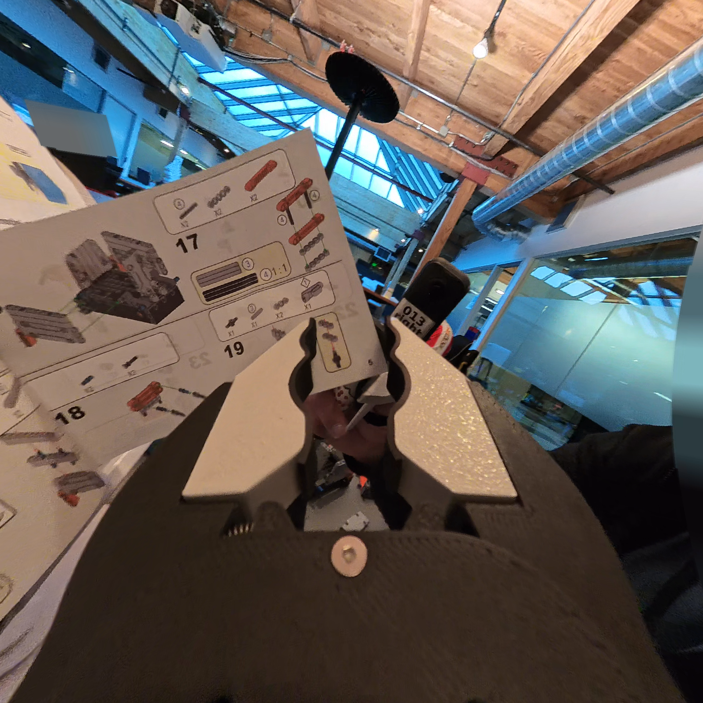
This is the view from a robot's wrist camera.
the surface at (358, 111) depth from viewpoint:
1509 millimeters
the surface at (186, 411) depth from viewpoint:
150 millimeters
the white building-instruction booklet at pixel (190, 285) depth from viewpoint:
143 millimeters
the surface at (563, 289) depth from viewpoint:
3268 millimeters
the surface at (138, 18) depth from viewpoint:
4549 millimeters
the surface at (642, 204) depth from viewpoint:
2599 millimeters
